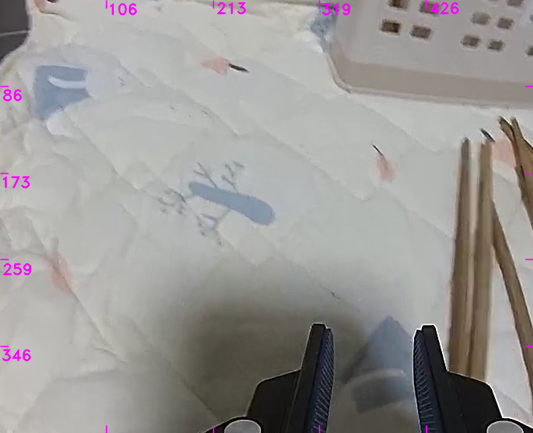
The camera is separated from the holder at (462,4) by 28.0cm.
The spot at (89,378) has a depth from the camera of 17.4cm.
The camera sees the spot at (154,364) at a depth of 18.2cm.
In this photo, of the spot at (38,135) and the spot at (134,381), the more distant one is the spot at (38,135).
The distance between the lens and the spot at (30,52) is 30.9cm.
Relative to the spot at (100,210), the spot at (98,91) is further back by 6.0cm.
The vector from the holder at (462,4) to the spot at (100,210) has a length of 25.8cm.
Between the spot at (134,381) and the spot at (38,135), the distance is 16.5cm.
